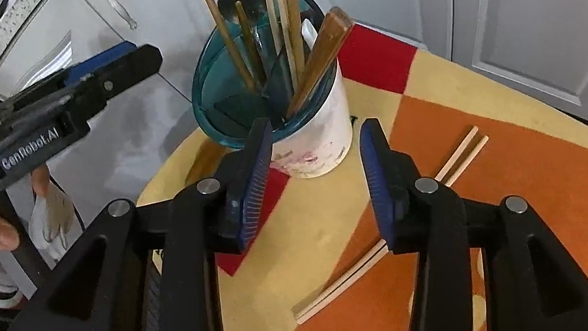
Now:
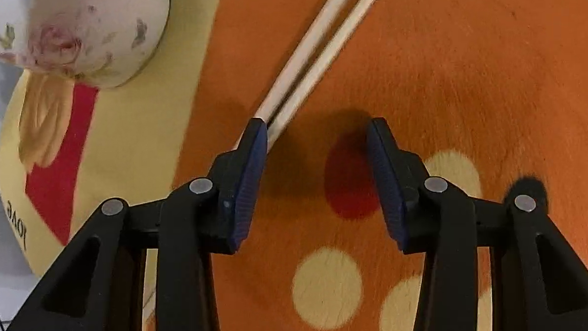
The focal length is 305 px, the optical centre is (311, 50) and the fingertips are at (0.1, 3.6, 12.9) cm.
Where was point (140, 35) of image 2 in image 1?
[340, 154]
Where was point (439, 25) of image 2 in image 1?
[509, 171]
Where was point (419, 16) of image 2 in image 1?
[499, 165]
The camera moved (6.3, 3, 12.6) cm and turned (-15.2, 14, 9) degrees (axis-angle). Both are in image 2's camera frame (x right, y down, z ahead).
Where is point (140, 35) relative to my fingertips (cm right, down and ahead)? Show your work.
Same point in image 1: (340, 154)
Lens distortion: too large to triangulate
Estimated depth ≈ 15.1 cm
Right of the camera ≈ -9.5 cm
Down from the camera ≈ -0.8 cm
Offset = (right, down, depth) - fingertips = (-9.5, -0.8, 15.1) - (0.1, 3.6, 12.9) = (-9.6, -4.4, 2.2) cm
Between the fingers? no
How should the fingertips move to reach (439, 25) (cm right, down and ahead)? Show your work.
Same point in image 1: (509, 171)
Lens distortion: too large to triangulate
Estimated depth ≈ 13.5 cm
Right of the camera ≈ 6.1 cm
Down from the camera ≈ -1.2 cm
Offset = (right, down, depth) - fingertips = (6.1, -1.2, 13.5) - (0.1, 3.6, 12.9) = (6.0, -4.8, 0.6) cm
Between the fingers? no
